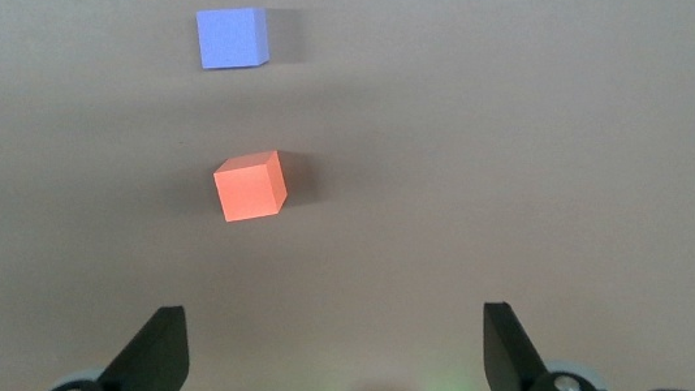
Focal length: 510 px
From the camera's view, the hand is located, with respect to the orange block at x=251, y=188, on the right.
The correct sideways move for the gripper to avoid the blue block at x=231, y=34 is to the right.
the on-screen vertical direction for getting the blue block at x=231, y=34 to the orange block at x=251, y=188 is down
